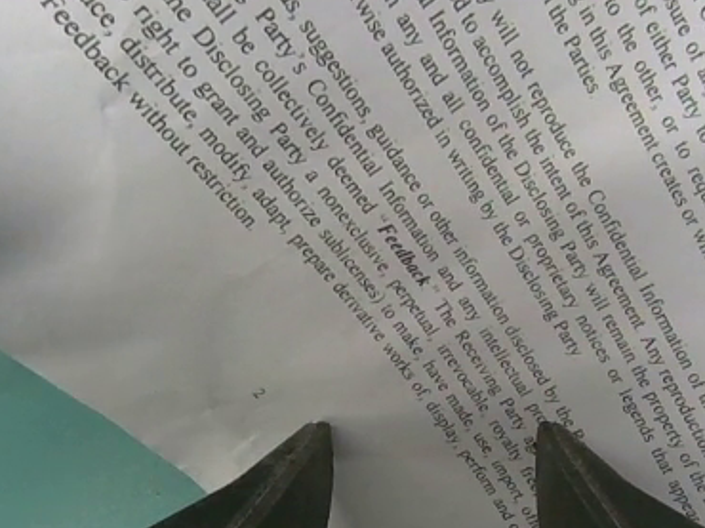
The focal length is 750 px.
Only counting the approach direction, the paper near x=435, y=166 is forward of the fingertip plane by 3.2 centimeters.
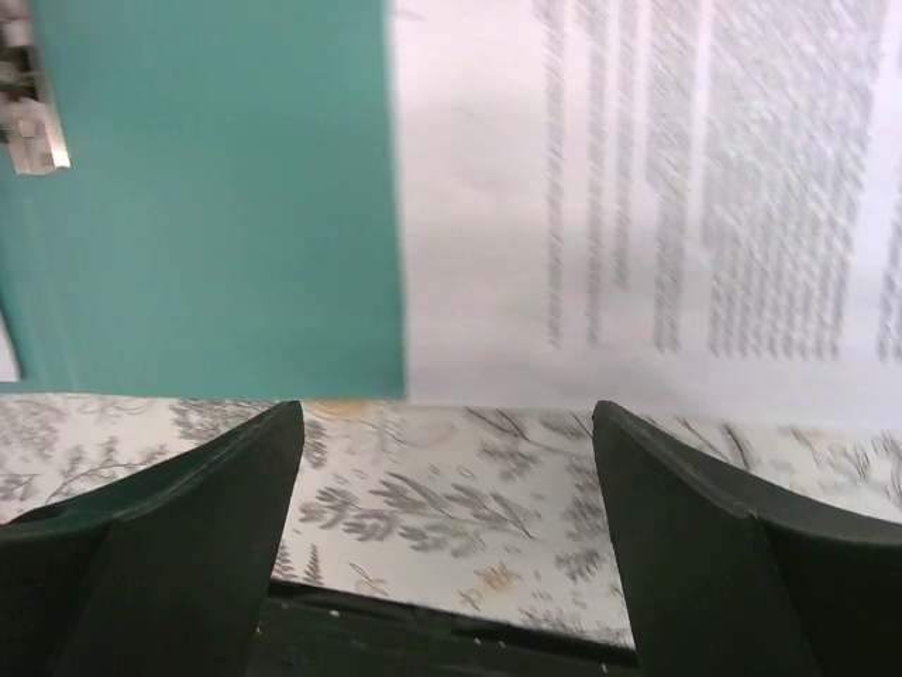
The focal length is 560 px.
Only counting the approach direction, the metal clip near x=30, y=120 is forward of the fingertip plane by 14.7 centimeters.
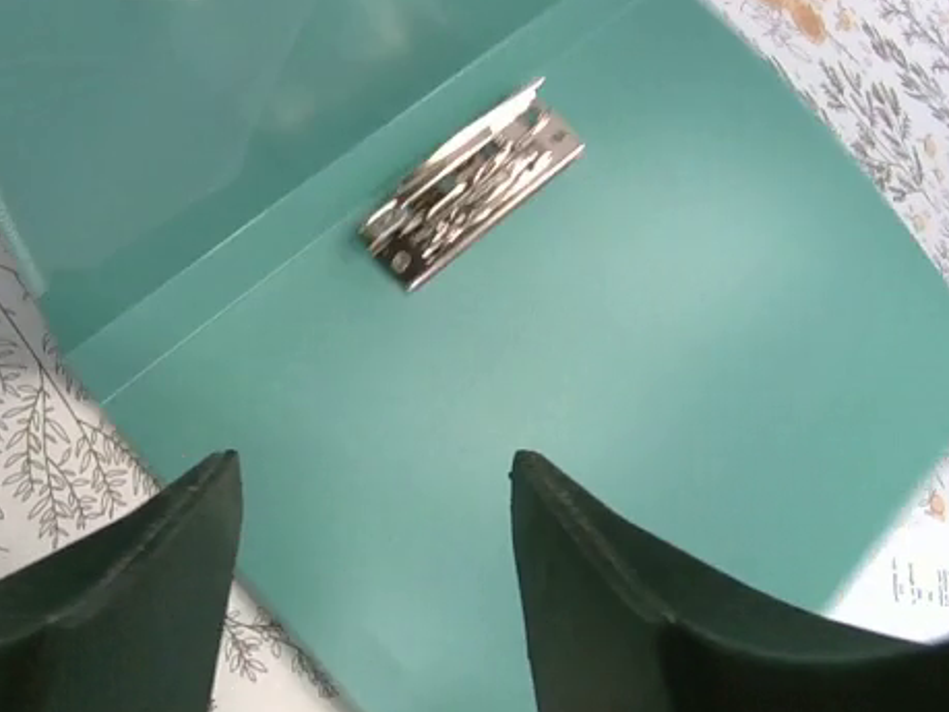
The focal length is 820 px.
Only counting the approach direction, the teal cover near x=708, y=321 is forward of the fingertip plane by 13.5 centimeters.
